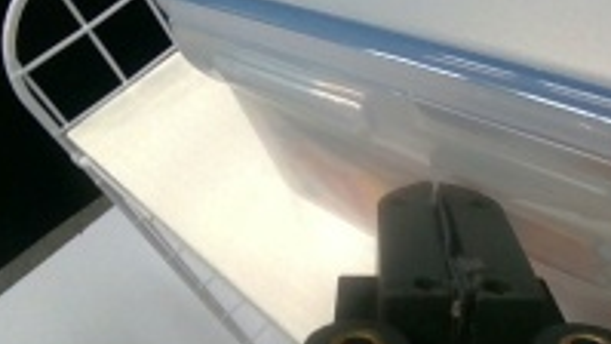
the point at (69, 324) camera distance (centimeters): 47.8
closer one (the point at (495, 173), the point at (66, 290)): point at (495, 173)
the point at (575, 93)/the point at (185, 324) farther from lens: point at (185, 324)
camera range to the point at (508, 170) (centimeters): 9.4
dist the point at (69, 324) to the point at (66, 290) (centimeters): 3.5
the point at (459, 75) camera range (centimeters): 8.9
